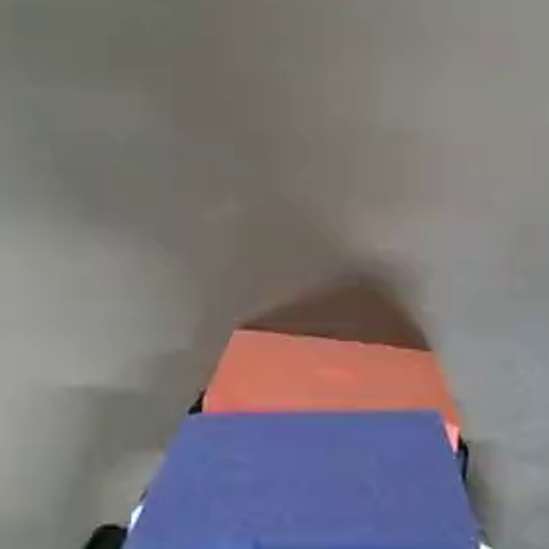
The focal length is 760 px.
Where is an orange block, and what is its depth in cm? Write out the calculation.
Location: (269, 371)
Opposite edges: (218, 367), (451, 400)
Size in the image = √((451 − 218)² + (400 − 367)²) = 235 px
True size ≈ 6.5 cm
Depth = focal length × true size ÷ size in the image = 760 × 6.5 ÷ 235 = 21.0 cm
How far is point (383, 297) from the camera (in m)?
0.234
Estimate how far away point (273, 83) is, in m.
0.217
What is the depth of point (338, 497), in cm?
13.4
